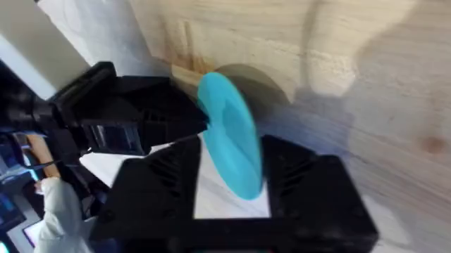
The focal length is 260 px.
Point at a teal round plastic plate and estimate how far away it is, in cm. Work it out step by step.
Pixel: (230, 138)
Endpoints: (210, 73), (251, 198)
Size in pixels = sqrt((251 - 210)^2 + (198 - 73)^2) = 132 px
Actual size ≈ 11.1 cm
Distance = focal length * actual size / size in pixels = 260 * 11.1 / 132 = 21.9 cm
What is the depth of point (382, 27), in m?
0.14
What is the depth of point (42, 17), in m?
0.23
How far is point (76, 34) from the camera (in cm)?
37.0
